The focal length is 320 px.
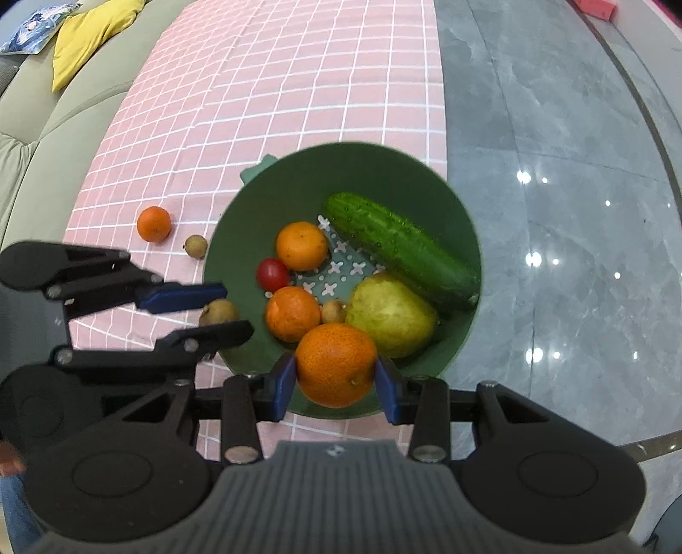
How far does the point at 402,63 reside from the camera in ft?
1.05

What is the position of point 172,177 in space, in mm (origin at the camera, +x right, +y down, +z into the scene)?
(-221, -145, 360)

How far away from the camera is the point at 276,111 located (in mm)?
343

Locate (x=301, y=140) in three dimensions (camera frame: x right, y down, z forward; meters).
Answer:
(-0.044, -0.161, 0.323)

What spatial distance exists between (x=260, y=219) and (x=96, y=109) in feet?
2.39

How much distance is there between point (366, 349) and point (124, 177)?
475mm

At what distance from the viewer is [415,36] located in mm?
331

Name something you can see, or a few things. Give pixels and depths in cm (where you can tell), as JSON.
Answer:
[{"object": "yellow-green pear", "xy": [390, 315], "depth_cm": 20.3}, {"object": "cloth", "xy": [277, 85], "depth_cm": 35.5}, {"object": "red tomato", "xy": [273, 274], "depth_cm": 26.1}, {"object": "small brown longan", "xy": [333, 310], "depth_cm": 25.1}, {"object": "orange", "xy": [336, 362], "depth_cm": 13.0}, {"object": "yellow cushion", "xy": [91, 33]}]

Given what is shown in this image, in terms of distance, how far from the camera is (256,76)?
0.37 metres

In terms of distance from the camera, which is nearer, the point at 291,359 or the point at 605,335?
the point at 291,359

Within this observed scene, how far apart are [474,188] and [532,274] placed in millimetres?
243

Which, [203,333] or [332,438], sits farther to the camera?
[332,438]

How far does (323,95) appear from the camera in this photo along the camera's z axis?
33.3 centimetres

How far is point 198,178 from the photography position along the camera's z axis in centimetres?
34.6

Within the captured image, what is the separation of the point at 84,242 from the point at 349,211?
0.45m

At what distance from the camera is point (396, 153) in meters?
0.21

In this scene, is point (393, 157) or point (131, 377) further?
point (393, 157)

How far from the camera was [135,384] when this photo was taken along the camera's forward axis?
109 millimetres
